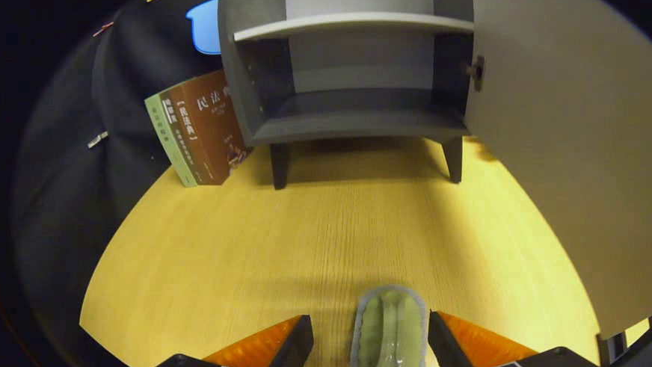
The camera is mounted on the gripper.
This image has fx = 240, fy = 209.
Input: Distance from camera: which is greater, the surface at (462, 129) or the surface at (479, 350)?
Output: surface at (462, 129)
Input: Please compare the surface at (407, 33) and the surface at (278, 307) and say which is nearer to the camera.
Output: surface at (278, 307)
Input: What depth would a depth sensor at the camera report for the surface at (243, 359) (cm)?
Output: 8.1
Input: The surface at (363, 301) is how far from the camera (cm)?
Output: 24.2
